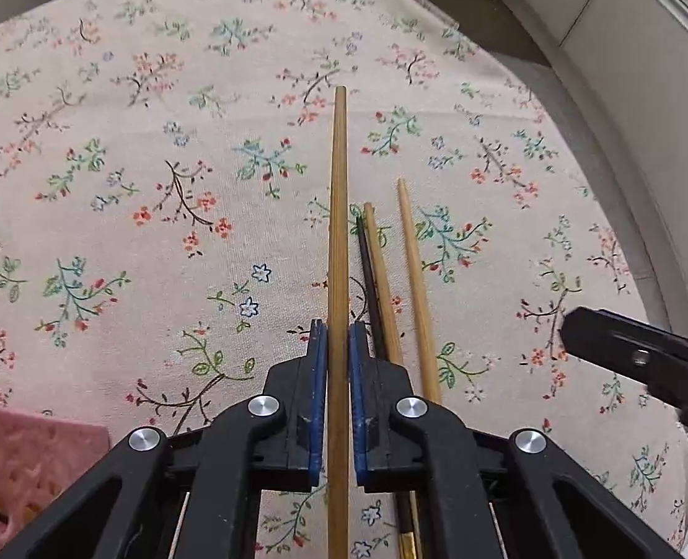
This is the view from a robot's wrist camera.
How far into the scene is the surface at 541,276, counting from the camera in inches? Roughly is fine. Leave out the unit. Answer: 8
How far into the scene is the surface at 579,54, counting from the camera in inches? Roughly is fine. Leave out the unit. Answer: 26
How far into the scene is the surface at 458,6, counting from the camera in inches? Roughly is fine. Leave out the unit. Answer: 32
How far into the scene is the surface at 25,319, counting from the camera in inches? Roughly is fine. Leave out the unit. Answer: 6
